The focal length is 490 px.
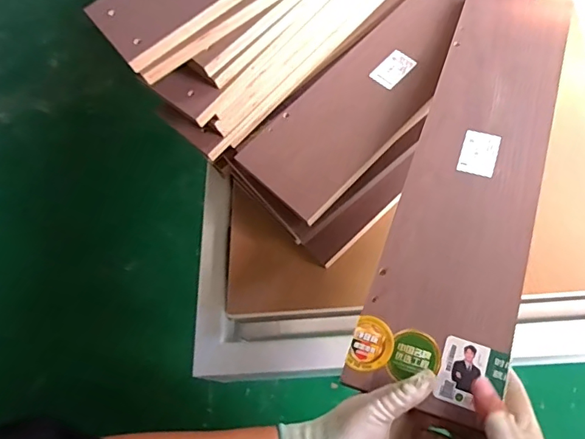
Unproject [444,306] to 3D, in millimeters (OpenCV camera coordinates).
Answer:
(155, 88, 479)

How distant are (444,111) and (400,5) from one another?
0.836 ft

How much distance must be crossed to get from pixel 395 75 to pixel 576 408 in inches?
45.59

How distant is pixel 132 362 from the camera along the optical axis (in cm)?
169.8

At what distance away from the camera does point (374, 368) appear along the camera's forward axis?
18.11 inches

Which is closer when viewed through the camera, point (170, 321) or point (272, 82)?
point (272, 82)

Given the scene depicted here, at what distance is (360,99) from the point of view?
0.68 metres

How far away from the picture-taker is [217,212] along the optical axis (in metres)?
0.81

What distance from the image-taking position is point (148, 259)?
1.81m

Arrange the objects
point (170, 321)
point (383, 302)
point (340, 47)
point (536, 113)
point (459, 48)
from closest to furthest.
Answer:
1. point (383, 302)
2. point (536, 113)
3. point (459, 48)
4. point (340, 47)
5. point (170, 321)

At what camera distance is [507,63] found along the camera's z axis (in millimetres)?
613

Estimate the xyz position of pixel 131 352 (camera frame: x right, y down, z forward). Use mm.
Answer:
(-535, 451, 1713)

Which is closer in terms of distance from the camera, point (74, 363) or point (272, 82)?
point (272, 82)

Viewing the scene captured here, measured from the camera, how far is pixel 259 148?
0.68 metres

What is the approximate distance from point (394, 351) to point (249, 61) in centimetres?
40.4

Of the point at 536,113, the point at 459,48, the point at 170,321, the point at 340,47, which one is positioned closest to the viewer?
the point at 536,113

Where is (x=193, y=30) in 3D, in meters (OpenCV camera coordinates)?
(-0.116, -0.227, 0.595)

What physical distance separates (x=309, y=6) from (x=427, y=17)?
19.3cm

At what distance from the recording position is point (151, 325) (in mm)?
1733

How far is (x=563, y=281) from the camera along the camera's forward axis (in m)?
0.63

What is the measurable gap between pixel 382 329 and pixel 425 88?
366 millimetres

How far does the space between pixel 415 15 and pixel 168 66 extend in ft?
1.24

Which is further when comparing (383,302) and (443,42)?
(443,42)
